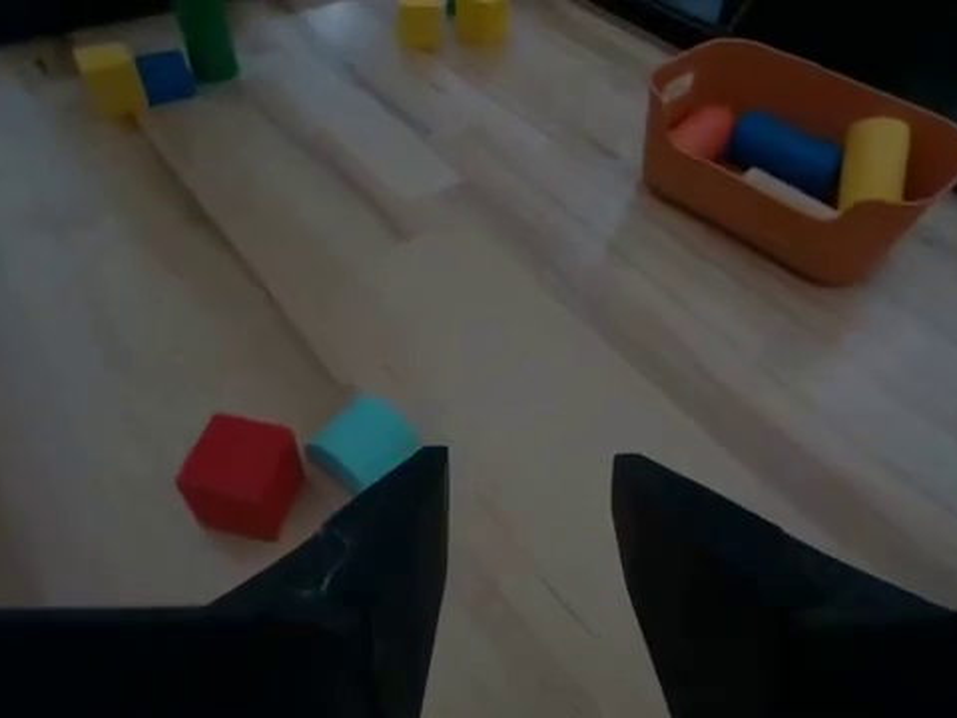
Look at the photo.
When the wrist drifts left in the image from above the light blue block at pixel (365, 441), is it going away from or toward the yellow cube at pixel (104, 60)? -> Toward.
Does hugging the right side of the frame give more or less clearance from the yellow cube at pixel (104, 60) than hugging the left side? -> More.
Imagine arms parked at each side of the frame. Which arm, right or left, would need to stretch more to reach the red block at pixel (242, 467)? -> Right.
To tow the red block at pixel (242, 467) toward the nearer side edge of the picture, do you pull it left? -> Yes.
Someone ordered these by distance from the lens, farthest first: the light blue block at pixel (365, 441), then the yellow cube at pixel (104, 60). Is that correct or wrong? -> Wrong.
If you resized a life-size image of the orange bin at pixel (734, 72) to match the actual dimensions of the yellow cube at pixel (104, 60), would you be enlarging it? -> No.
